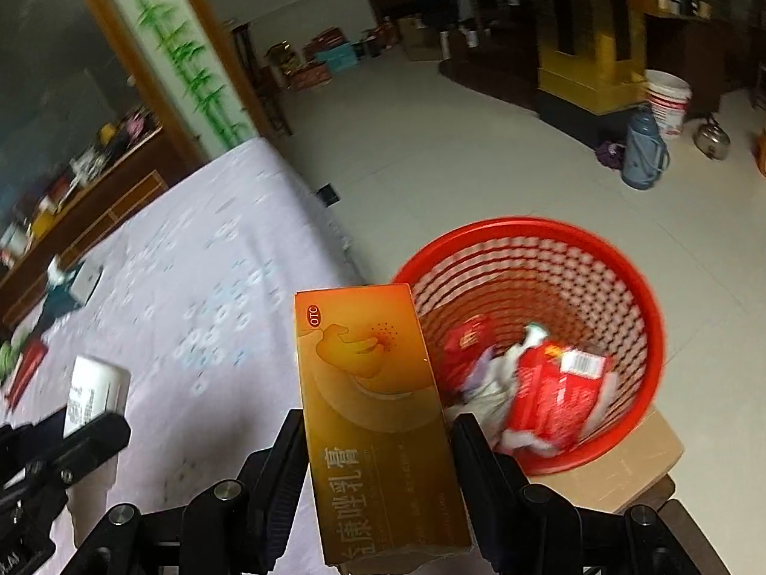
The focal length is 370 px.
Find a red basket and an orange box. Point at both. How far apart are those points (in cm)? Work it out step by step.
Red basket: pixel (518, 271), depth ≈ 31.8 cm
Orange box: pixel (391, 511), depth ≈ 9.6 cm
Offset across the image ≈ 15.9 cm
Depth offset = 31.8 − 9.6 = 22.2 cm
Straight-line distance = √(offset across the image² + depth offset²) = √(15.9² + 22.2²) = 27.3 cm
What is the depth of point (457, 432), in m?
0.109
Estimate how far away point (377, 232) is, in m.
1.568
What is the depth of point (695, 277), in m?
0.980
